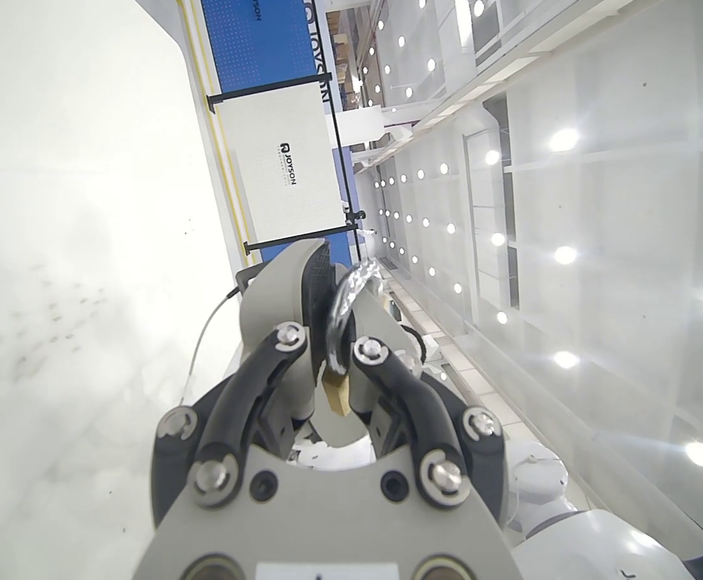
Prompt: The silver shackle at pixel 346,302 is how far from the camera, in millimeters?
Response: Approximately 108 mm

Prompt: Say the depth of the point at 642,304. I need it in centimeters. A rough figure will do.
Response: Approximately 347 cm

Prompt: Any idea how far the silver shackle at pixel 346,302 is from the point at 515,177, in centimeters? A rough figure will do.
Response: Approximately 542 cm

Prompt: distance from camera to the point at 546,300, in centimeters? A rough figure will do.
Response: Approximately 470 cm

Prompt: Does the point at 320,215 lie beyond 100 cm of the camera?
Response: Yes

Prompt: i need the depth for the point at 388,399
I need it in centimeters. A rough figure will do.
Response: Approximately 8 cm

